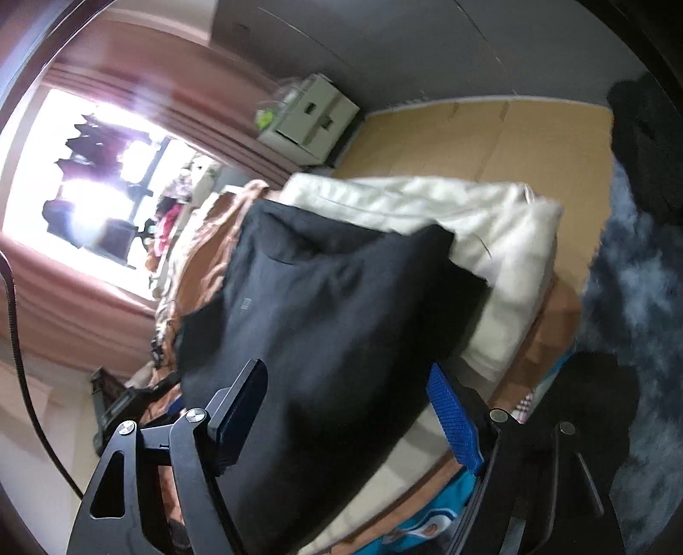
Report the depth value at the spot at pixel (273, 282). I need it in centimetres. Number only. 18.1
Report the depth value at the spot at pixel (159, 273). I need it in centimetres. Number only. 151.2
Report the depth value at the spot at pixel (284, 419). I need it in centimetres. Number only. 12.1
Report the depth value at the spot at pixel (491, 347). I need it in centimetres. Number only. 11.2
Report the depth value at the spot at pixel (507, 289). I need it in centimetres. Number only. 11.1
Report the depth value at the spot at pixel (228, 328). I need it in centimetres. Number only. 24.2
